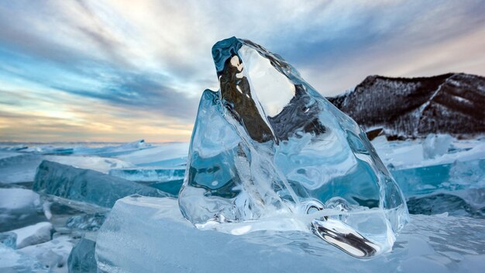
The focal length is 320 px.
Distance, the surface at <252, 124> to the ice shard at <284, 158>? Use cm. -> 8.7 cm
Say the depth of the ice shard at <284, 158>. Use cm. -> 57.0 cm
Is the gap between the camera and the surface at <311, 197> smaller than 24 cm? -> no
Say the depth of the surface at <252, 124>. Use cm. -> 59.2 cm
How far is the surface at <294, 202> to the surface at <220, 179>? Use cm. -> 14.4 cm
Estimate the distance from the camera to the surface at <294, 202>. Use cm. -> 57.2 cm
